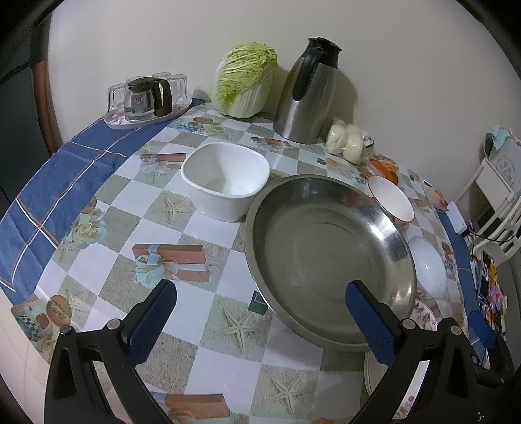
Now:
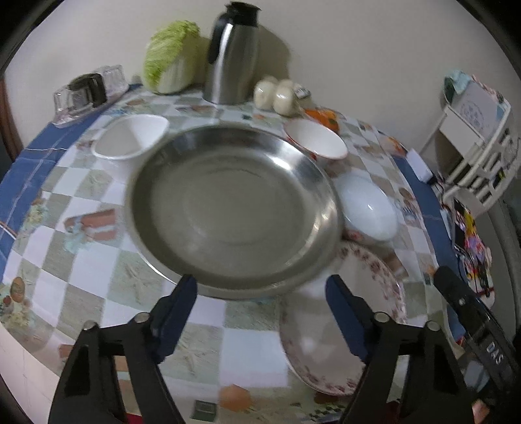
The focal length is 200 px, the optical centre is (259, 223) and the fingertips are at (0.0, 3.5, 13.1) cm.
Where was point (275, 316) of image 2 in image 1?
[358, 359]
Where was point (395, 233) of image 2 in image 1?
[445, 290]
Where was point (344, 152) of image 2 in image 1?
[413, 215]
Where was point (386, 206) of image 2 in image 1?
[438, 266]
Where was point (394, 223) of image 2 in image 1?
[443, 281]
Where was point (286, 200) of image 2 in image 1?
[375, 264]
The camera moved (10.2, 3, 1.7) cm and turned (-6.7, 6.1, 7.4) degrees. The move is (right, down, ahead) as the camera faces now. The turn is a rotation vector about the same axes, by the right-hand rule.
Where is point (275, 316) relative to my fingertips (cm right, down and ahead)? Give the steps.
Same point in image 1: (358, 359)
Lens distortion: too large to triangulate
Depth ≈ 19.4 cm
Right of the camera ≈ 1.6 cm
Down from the camera ≈ 9.7 cm
Offset = (right, down, depth) − fingertips = (1.6, 9.7, 19.4) − (0.0, 3.5, 13.1) = (1.6, 6.2, 6.3) cm
Between the fingers? no
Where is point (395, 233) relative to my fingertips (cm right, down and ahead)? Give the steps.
Same point in image 1: (445, 290)
Lens distortion: too large to triangulate
Depth ≈ 22.5 cm
Right of the camera ≈ 18.4 cm
Down from the camera ≈ 1.2 cm
Offset = (right, down, depth) − fingertips = (18.4, 1.2, 22.5) − (0.0, 3.5, 13.1) = (18.4, -2.3, 9.4) cm
Between the fingers? no
